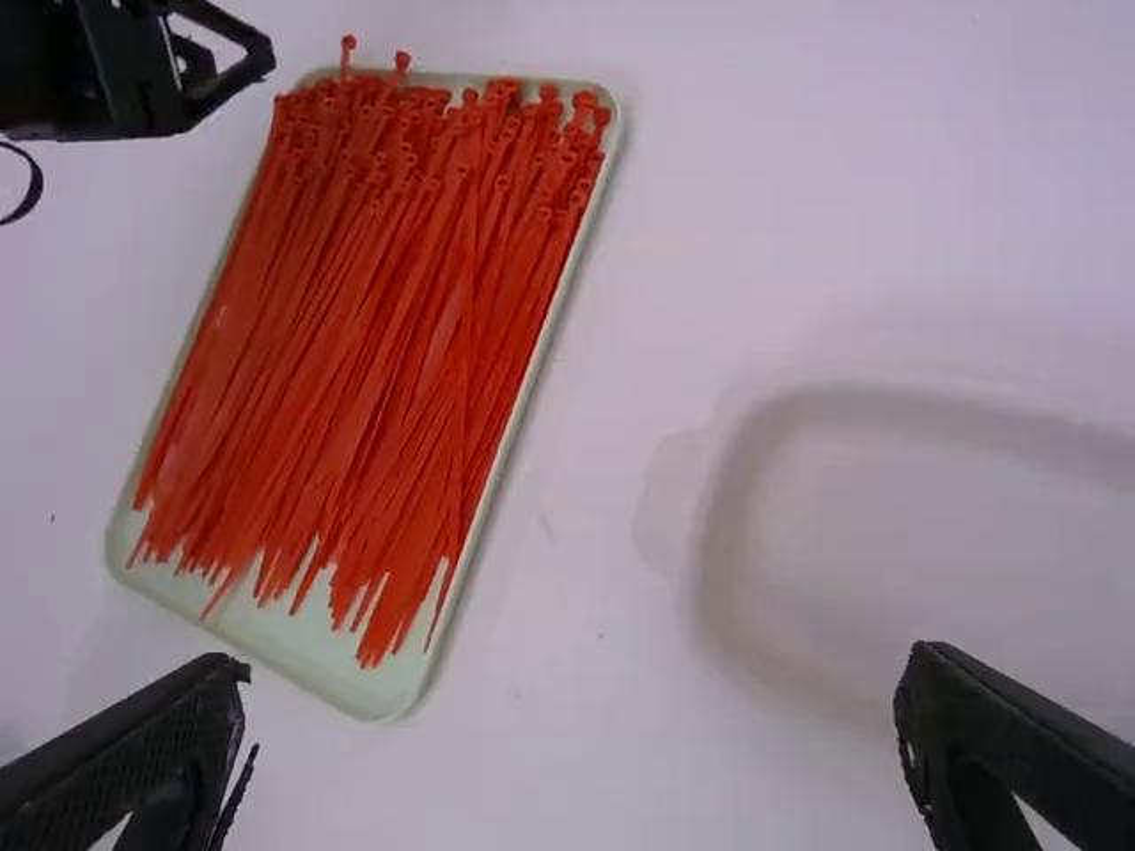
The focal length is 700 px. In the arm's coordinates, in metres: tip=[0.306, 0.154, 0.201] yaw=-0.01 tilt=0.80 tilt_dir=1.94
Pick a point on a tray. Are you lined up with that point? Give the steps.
Tray: at (385, 697)
Spot straight below the gripper: (766, 646)
Offset right in the picture ≈ -0.197 m
Offset up in the picture ≈ -0.026 m
Picture right, in the arm's axes = (cos(yaw), sin(yaw)) = (cos(-0.01), sin(-0.01)) = (1.000, -0.010)
Picture up, in the arm's axes = (-sin(yaw), cos(yaw)) = (0.010, 1.000)
Move = offset right × picture right + offset up × picture up = -0.197 × (1.000, -0.010) + (-0.026) × (0.010, 1.000) = (-0.197, -0.024) m
Goal = tip + move = (0.306, 0.154) + (-0.197, -0.024) = (0.109, 0.130) m
Length of the move = √((-0.197)² + (-0.024)²) = 0.198 m
Lined up (within 0.02 m)? 0.198 ≥ 0.02, so no
